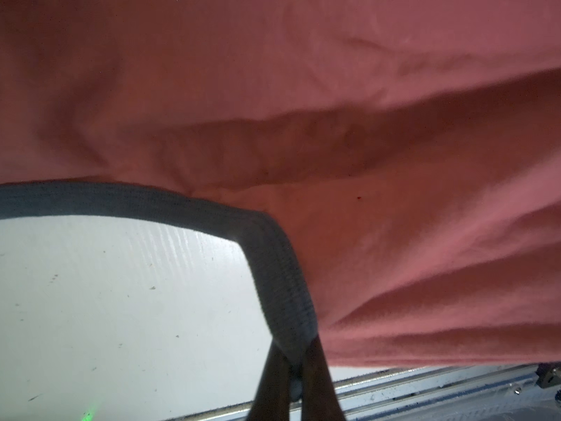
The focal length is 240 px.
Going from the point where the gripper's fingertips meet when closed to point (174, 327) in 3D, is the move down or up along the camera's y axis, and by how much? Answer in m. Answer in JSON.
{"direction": "down", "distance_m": 0.029}

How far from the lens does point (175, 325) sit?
176 millimetres

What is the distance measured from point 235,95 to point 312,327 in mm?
105

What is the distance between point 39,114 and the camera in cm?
11.1

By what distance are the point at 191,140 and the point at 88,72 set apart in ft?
0.159

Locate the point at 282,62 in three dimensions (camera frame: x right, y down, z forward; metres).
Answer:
(0.001, -0.067, 0.114)

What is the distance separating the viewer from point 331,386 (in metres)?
0.065

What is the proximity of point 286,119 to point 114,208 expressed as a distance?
0.329ft

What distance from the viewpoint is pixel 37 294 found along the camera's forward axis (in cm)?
15.4

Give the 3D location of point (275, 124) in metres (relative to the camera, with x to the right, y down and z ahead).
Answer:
(-0.002, -0.043, 0.124)

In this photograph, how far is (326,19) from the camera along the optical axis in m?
0.106

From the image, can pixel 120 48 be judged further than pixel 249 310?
No

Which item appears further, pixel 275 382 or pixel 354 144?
pixel 354 144

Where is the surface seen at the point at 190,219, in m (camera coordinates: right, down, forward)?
(-0.047, 0.005, 0.128)

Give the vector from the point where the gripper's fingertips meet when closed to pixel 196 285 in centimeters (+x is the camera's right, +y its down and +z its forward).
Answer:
(-6.2, -0.2, 7.1)

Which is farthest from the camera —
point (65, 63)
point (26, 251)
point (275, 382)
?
point (26, 251)

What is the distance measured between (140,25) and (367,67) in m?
0.105

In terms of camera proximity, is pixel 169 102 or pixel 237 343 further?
pixel 237 343

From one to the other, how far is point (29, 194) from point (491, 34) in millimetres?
234

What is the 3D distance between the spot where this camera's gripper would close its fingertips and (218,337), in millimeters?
113

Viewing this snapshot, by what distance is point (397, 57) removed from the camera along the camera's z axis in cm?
10.9

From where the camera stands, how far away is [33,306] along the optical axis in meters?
0.157

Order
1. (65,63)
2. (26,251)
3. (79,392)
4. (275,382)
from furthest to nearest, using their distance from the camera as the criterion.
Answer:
(79,392) > (26,251) > (65,63) > (275,382)

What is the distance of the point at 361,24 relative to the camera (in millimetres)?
105

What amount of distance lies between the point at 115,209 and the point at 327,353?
0.481 feet

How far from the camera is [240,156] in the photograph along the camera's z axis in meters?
0.130

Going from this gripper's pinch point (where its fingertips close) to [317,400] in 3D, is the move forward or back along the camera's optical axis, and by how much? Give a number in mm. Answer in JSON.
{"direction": "back", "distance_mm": 34}
